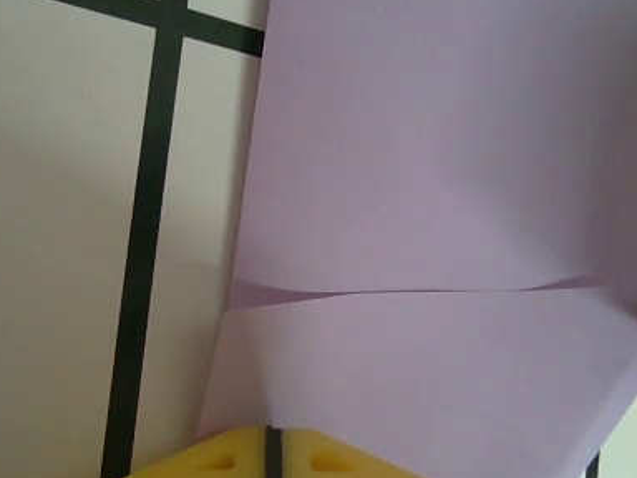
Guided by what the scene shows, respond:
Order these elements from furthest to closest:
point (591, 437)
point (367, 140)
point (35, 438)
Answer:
point (591, 437)
point (367, 140)
point (35, 438)

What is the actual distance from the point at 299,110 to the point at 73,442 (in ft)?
0.184

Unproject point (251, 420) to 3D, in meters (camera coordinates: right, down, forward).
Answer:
(-0.010, 0.026, 0.095)

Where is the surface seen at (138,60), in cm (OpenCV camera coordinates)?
(-2.4, -2.4, 8.5)

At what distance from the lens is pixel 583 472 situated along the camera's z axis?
0.138 m

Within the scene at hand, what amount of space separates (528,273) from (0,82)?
0.314ft

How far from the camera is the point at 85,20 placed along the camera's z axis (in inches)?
3.19

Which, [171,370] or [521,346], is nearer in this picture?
[171,370]

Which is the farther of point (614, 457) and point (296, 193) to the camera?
point (614, 457)

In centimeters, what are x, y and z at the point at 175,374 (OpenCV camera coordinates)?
(-2.0, 1.8, 8.9)

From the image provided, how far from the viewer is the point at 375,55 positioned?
10.7 centimetres

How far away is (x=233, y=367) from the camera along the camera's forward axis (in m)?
0.094

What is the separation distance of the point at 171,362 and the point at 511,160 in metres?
0.073

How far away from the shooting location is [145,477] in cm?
7.6

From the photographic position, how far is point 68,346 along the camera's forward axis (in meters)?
0.081

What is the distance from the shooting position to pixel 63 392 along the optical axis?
0.081m

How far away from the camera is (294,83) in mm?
98

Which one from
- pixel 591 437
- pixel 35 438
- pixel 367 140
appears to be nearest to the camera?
pixel 35 438

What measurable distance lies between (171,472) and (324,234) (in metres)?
0.042

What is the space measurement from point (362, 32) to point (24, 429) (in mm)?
76

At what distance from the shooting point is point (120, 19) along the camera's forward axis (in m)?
0.084

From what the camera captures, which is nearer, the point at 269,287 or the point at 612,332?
the point at 269,287
